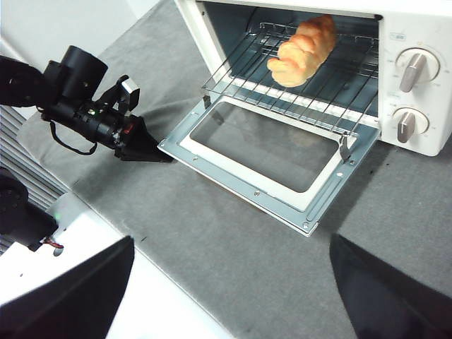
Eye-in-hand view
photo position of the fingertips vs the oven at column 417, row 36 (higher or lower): lower
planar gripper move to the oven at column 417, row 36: 15.3 centimeters to the right / 7.9 centimeters up
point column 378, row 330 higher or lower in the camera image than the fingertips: lower
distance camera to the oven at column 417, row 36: 26.5 centimeters
